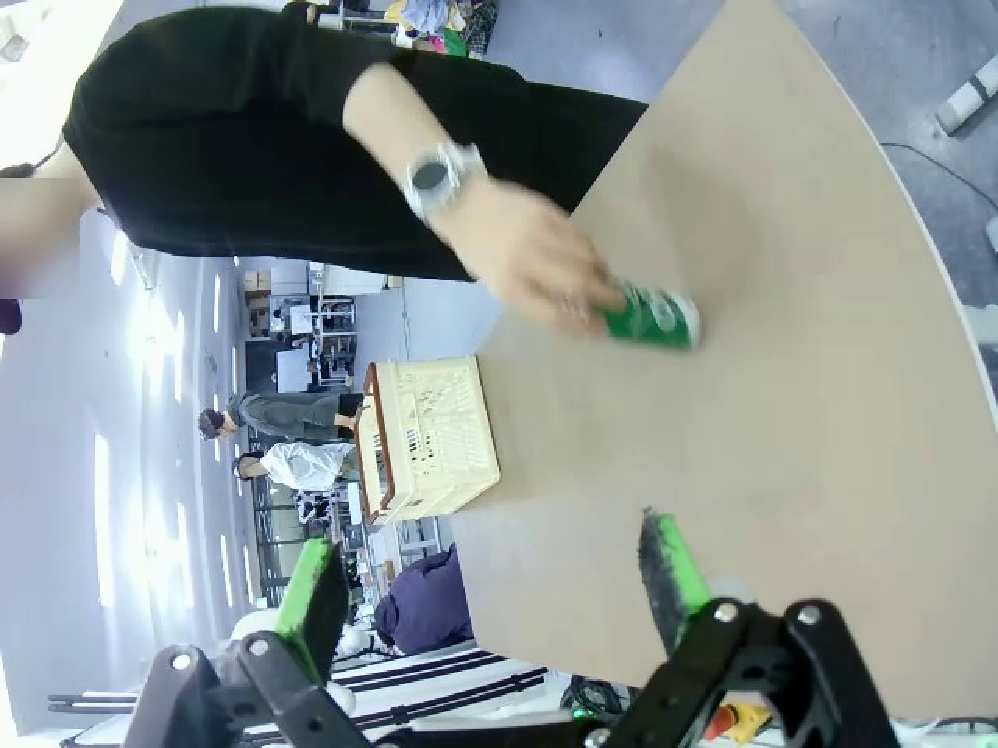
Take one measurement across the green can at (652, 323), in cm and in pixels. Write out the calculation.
Real span ≈ 5.1 cm
Endpoints: (649, 344), (659, 290)
Apparent span = √((659 - 649)² + (344 - 290)²) = 55 px
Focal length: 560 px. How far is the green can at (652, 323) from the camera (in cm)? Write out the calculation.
Distance = focal length × real span / apparent span = 560 × 5.1 / 55 = 51.9 cm
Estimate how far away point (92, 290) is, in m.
3.015
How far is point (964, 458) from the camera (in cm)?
26.7
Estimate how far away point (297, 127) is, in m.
0.615
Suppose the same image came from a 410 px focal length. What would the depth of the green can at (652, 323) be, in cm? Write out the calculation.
Distance = focal length × real span / apparent span = 410 × 5.1 / 55 = 38.0 cm
